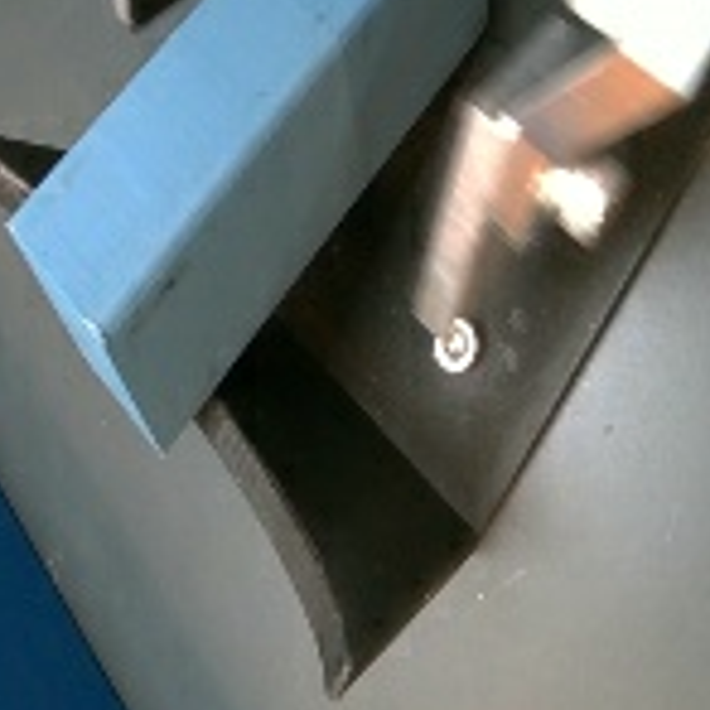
Could you check which is nearer to the camera, the surface at (355, 2) or the dark brown-black fixture at (412, 451)?
Answer:
surface at (355, 2)
Determine the distance from the surface at (306, 509) to the dark brown-black fixture at (412, 451). Report lengths in mm.
Answer:
51
Can you tell if the surface at (437, 383) is more than 80 mm away from the camera?
Answer:
Yes
Which one is closer up, the surface at (364, 437) or the surface at (156, 596)?
Answer:
surface at (364, 437)
Does the surface at (306, 509) fall at a range of less than 70 mm from the camera?
Answer:
No
Estimate the distance that separates the surface at (403, 263) and the surface at (437, 383). Report lengths in mm.
Answer:
23
